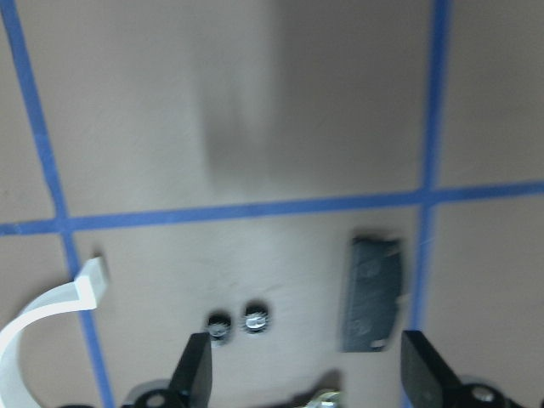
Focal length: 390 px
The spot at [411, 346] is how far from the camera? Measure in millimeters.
143 millimeters
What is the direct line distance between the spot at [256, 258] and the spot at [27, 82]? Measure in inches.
7.0 inches
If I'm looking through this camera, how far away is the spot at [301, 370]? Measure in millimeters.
309 millimeters
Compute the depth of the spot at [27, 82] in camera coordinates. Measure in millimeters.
234 millimeters
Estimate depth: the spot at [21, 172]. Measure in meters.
0.252 meters
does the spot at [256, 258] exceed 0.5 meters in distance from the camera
no
